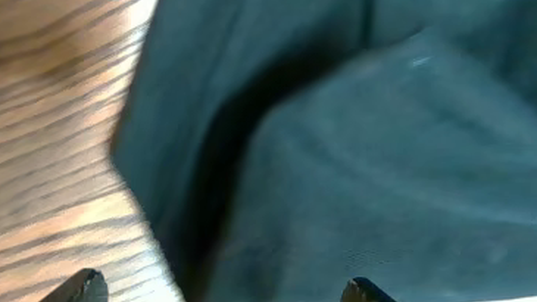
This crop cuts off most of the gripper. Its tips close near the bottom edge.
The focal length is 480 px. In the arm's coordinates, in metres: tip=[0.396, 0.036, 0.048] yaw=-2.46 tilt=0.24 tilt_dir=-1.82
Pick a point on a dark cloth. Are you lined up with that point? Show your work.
Dark cloth: pixel (409, 115)
Spot straight below the gripper: (189, 179)
Error right in the picture ≈ 0.070 m
Error up in the picture ≈ 0.018 m
Picture right, in the arm's axes = (cos(yaw), sin(yaw)) = (cos(-2.46), sin(-2.46)) = (-0.777, -0.630)
Picture up, in the arm's axes = (-sin(yaw), cos(yaw)) = (0.630, -0.777)
Move = error right * picture right + error up * picture up = 0.070 * (-0.777, -0.630) + 0.018 * (0.630, -0.777) = (-0.043, -0.058) m
New position = tip + move = (0.396, 0.036) + (-0.043, -0.058) = (0.353, -0.022) m
Length of the move = sqrt((-0.043)^2 + (-0.058)^2) = 0.072 m
Lined up (within 0.02 m)? 0.072 >= 0.02, so no
